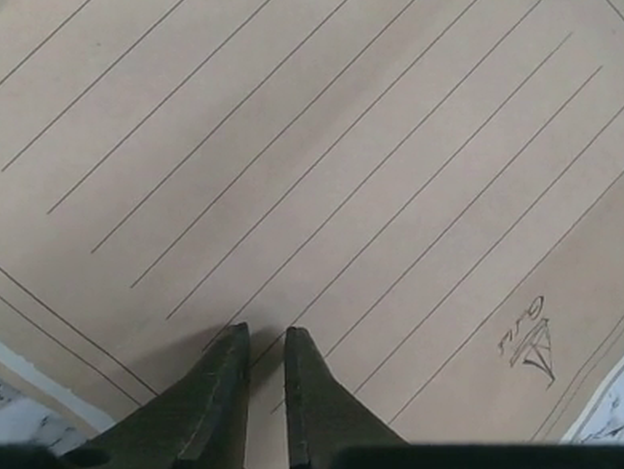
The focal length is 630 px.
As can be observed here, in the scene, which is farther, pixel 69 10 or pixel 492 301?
pixel 492 301

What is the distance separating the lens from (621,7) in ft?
0.605

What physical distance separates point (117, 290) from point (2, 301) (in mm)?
24

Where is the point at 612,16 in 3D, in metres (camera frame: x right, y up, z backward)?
(0.086, 0.062, -0.184)

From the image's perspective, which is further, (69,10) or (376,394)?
(376,394)

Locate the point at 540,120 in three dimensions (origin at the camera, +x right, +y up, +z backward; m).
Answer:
(0.064, 0.032, -0.178)

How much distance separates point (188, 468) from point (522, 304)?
13.6 centimetres

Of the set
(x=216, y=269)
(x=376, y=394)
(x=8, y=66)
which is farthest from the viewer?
(x=376, y=394)

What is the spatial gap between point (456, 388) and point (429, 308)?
0.026m

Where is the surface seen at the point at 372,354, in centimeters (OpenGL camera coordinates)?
(1.6, -3.2, -16.7)

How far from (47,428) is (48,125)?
6.7 cm

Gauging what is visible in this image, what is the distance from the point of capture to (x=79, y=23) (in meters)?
0.132

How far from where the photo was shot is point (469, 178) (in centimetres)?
17.2

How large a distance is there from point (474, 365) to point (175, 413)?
4.41 inches

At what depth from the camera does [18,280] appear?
133 mm

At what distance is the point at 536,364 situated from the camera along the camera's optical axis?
189mm

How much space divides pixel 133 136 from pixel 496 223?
0.330 feet

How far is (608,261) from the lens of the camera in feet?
0.636

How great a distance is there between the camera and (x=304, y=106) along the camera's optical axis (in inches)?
6.00

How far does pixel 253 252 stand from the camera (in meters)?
0.151

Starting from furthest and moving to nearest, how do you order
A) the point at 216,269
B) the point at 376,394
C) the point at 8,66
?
the point at 376,394, the point at 216,269, the point at 8,66

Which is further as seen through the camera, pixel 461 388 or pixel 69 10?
pixel 461 388

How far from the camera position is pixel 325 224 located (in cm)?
15.8
